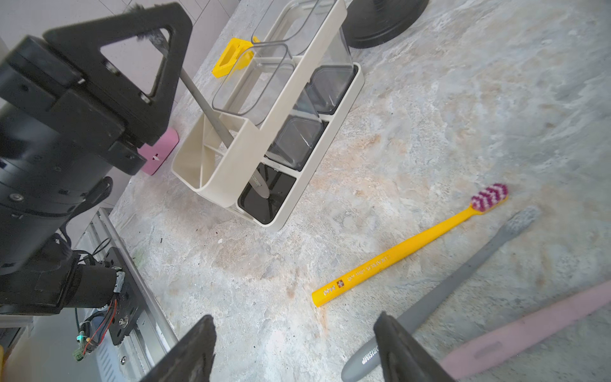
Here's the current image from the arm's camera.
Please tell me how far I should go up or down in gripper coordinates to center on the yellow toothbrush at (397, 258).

down: 0.038 m

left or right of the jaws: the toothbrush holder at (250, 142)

left

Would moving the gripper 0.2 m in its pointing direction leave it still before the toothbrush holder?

no

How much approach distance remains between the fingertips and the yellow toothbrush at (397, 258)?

0.087 m

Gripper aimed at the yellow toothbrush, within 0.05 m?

no

